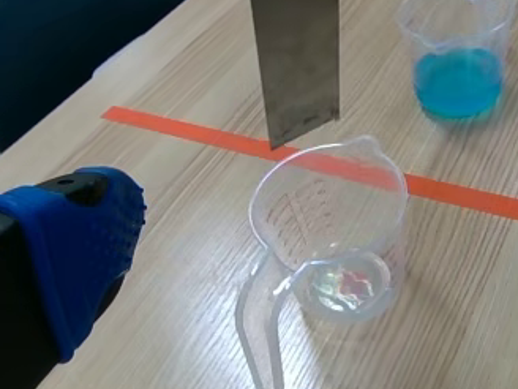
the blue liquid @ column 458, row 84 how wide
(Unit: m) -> 0.071 metres
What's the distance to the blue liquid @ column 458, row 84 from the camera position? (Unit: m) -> 0.502 metres
